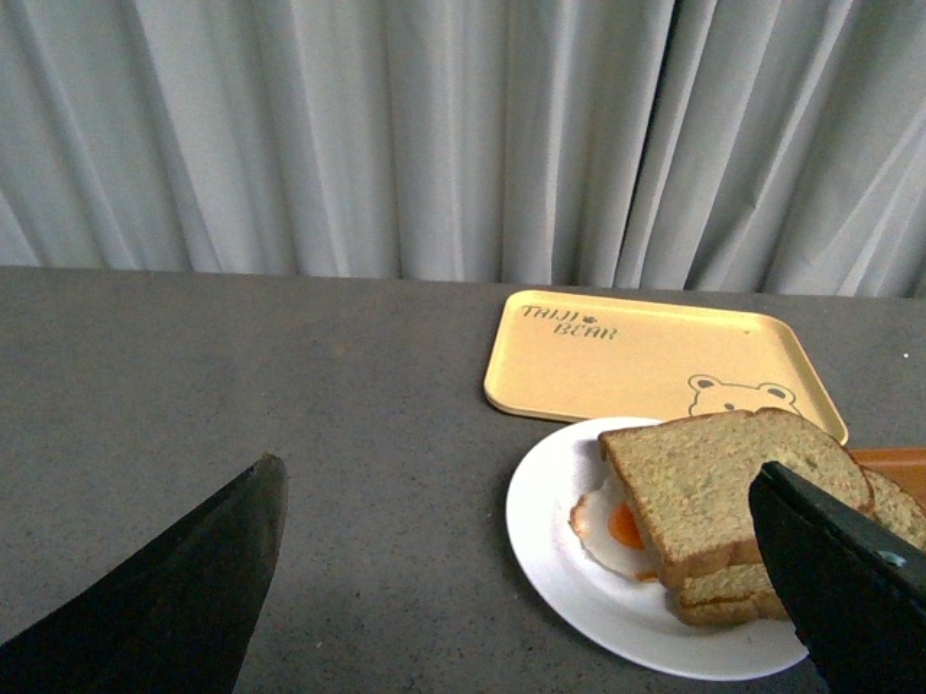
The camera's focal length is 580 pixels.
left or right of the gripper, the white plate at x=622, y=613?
Right, no doubt.
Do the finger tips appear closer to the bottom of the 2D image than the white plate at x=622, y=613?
No.
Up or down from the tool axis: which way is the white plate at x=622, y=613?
It's down in the gripper's frame.
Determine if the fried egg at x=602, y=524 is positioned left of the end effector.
no
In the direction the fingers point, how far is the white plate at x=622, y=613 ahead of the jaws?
Approximately 14.0 cm.
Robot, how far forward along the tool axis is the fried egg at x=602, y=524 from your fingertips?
About 20.5 cm, forward only.
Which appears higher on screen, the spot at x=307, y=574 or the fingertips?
The fingertips are higher in the photo.
